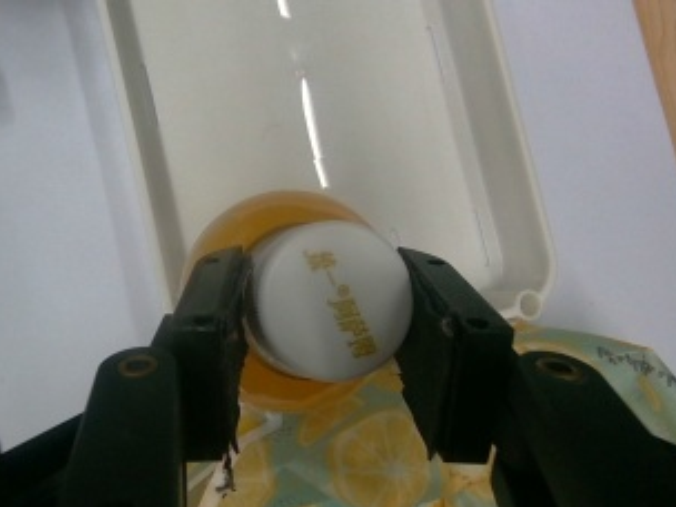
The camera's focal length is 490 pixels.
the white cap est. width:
31 mm
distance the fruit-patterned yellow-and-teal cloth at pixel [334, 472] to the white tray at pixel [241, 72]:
208 mm
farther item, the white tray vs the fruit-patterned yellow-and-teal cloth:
the white tray
